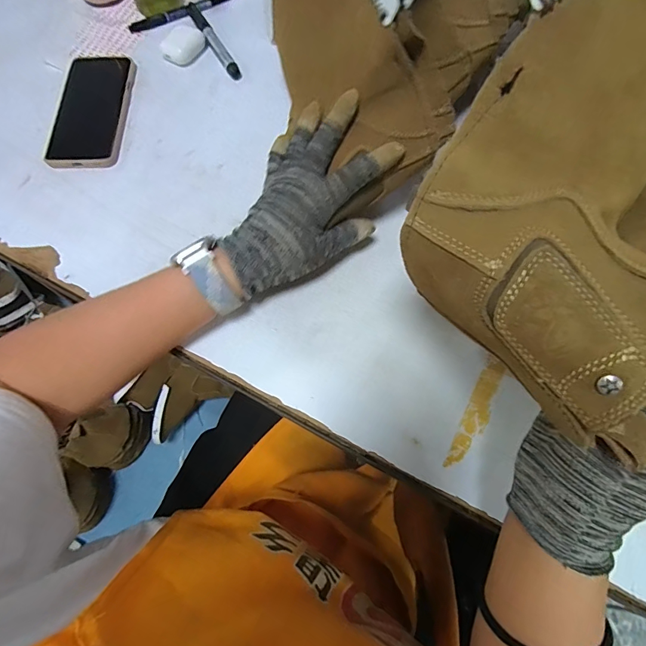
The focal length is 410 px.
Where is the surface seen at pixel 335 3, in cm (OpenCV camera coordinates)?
(1.0, -24.9, 31.8)

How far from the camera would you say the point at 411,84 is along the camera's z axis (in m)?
0.339

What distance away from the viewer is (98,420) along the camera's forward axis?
3.127ft

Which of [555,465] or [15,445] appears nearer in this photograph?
[555,465]

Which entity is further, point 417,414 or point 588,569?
point 417,414

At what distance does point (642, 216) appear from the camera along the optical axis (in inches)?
11.35

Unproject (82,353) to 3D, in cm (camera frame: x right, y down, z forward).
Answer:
(-18.4, 2.3, 31.3)

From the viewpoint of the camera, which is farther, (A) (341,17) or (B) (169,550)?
(A) (341,17)

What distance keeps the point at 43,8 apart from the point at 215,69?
28.7 centimetres

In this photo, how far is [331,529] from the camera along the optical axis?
404 millimetres

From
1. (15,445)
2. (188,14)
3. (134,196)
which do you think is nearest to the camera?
(15,445)

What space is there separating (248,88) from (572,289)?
0.477m

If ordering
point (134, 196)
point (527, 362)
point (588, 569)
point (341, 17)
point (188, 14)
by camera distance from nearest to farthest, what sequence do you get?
1. point (527, 362)
2. point (588, 569)
3. point (341, 17)
4. point (134, 196)
5. point (188, 14)

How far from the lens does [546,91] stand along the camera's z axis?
0.594 feet

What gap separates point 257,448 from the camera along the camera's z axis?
1.743ft

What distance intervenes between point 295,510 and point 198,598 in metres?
0.184

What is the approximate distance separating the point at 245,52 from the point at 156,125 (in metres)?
0.154

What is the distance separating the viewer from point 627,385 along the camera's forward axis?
0.160 metres

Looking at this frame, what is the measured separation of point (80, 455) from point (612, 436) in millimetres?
1040

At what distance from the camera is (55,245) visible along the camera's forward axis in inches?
16.95

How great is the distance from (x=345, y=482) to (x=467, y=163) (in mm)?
391

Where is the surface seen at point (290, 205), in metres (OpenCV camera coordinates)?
(-0.027, -0.099, 0.343)

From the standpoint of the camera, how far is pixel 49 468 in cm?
27.6
